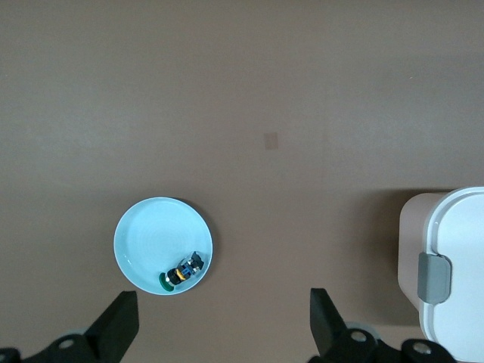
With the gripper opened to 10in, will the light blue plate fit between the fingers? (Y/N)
Y
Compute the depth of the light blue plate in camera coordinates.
Around 21.7in
